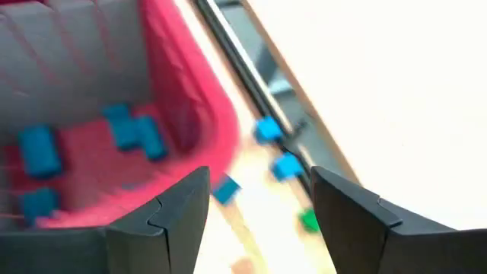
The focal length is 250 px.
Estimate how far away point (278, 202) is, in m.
0.37
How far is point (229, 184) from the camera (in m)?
0.36
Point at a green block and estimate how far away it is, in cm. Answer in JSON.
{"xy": [308, 220], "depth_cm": 35.8}
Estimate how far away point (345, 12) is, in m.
0.55
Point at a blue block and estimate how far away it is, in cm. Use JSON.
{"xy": [42, 166], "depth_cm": 29.7}
